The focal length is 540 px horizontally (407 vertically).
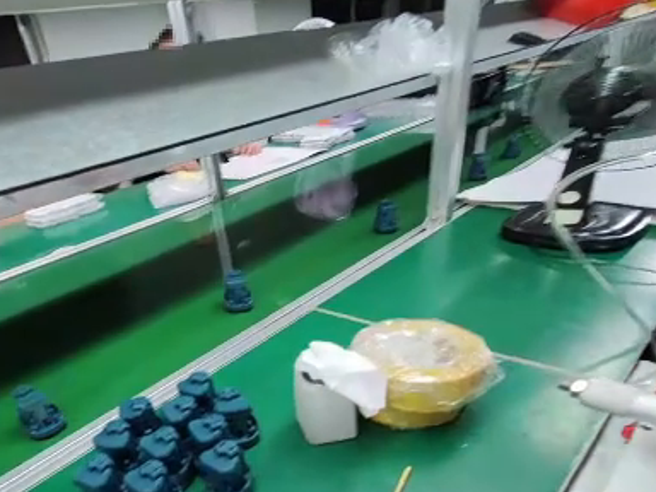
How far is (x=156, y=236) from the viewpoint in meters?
1.324

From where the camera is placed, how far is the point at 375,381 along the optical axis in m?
0.510

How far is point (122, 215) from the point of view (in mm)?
1499

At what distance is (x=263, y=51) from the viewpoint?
0.981 m

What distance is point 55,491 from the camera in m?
0.452

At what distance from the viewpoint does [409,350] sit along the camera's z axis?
1.917 ft

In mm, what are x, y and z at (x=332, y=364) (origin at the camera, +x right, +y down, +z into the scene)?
(4, 148, 509)

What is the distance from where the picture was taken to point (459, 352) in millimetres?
583

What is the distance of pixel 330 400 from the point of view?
55.1cm

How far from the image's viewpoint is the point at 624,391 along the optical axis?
443mm
